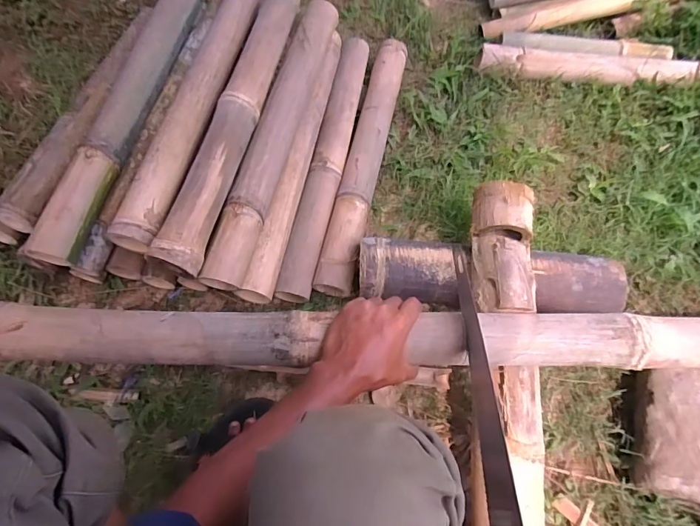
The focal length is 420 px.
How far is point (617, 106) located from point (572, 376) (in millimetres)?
632

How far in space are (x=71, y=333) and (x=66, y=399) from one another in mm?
221

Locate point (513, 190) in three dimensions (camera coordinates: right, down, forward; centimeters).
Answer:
(24.6, -10.8, 63.3)

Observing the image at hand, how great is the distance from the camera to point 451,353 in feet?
1.66

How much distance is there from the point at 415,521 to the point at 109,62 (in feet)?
3.30

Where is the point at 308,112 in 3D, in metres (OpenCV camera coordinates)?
(-0.079, -0.282, 0.791)

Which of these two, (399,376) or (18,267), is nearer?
(399,376)

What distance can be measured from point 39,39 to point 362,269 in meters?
0.94

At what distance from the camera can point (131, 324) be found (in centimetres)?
50.1

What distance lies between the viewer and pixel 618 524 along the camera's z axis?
603 mm

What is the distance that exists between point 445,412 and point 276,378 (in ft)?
0.90

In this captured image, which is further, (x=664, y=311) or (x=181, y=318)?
(x=664, y=311)

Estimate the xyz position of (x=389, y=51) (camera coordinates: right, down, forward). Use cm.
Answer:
(8.7, -46.5, 92.6)

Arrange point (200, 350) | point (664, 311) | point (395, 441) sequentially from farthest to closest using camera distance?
1. point (664, 311)
2. point (200, 350)
3. point (395, 441)

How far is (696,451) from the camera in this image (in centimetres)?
57.3

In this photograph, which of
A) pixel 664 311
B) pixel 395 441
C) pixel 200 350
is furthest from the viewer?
pixel 664 311

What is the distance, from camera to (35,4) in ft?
3.25

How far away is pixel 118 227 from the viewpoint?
1.956 ft

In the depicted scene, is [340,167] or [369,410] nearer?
[369,410]

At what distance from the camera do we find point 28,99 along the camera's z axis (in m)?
0.86

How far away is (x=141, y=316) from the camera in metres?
0.51

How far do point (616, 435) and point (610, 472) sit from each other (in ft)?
0.18

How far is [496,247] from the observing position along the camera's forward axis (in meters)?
0.61
